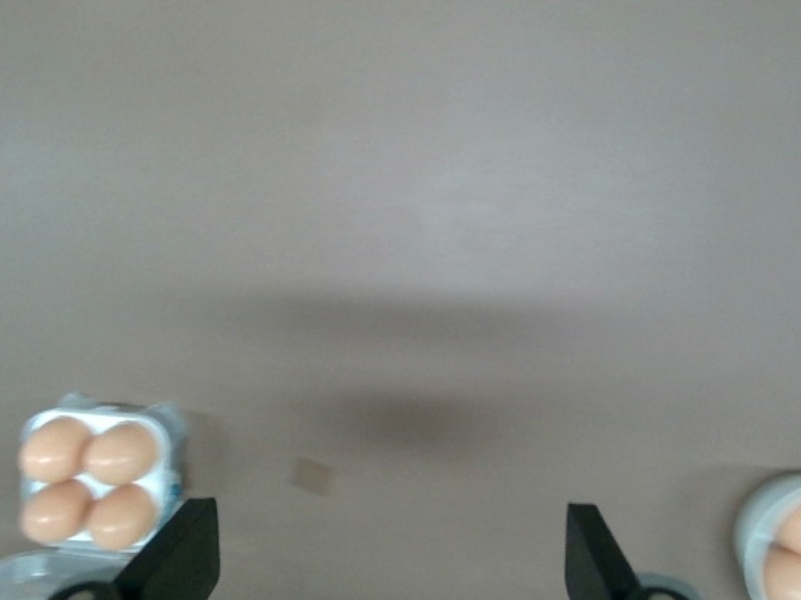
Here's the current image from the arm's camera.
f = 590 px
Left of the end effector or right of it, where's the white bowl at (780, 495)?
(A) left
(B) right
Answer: B
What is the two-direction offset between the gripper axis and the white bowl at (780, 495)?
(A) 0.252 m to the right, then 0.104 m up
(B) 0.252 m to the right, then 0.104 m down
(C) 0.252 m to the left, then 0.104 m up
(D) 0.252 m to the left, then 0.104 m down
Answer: B
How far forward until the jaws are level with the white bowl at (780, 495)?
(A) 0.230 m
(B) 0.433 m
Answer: A
